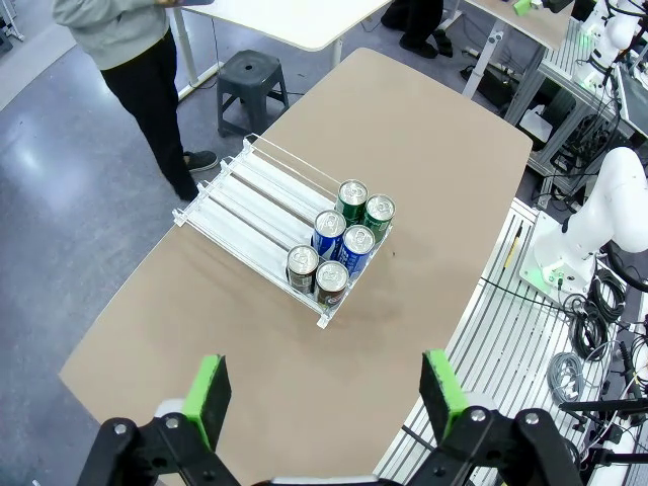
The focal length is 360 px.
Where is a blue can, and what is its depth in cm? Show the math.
Pixel: (329, 222)
Endpoints: (314, 231), (341, 237)
Apparent span = √((341 − 314)² + (237 − 231)²) = 28 px
Real span ≈ 4.4 cm
Distance from the camera = focal length × real span ÷ apparent span = 360 × 4.4 ÷ 28 = 56.6 cm
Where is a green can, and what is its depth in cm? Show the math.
Pixel: (381, 208)
Endpoints: (366, 211), (389, 222)
Apparent span = √((389 − 366)² + (222 − 211)²) = 25 px
Real span ≈ 4.3 cm
Distance from the camera = focal length × real span ÷ apparent span = 360 × 4.3 ÷ 25 = 61.9 cm
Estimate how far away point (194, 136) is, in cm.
195.8
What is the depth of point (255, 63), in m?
1.622
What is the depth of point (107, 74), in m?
0.932
